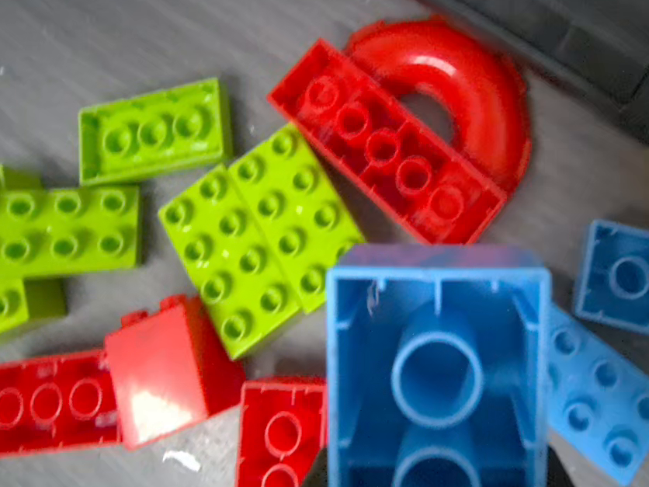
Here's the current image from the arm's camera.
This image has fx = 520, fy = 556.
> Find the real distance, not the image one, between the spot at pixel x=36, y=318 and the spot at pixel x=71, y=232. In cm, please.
4 centimeters.
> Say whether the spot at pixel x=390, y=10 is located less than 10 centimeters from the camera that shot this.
No.
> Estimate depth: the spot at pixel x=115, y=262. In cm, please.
24 centimeters.
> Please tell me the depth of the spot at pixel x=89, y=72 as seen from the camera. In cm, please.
27 centimeters.
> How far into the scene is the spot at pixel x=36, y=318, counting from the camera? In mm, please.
247 millimeters.
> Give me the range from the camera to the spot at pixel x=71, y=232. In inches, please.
9 inches.
